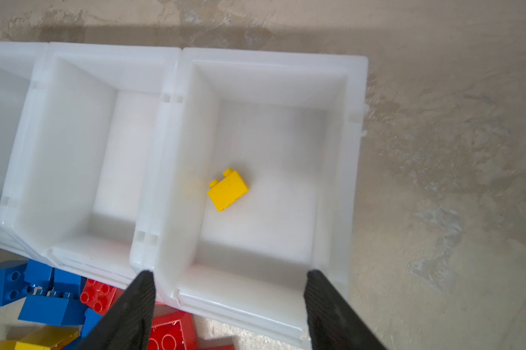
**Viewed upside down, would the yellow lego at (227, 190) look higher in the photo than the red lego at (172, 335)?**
no

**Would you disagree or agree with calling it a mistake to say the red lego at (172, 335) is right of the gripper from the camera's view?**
agree

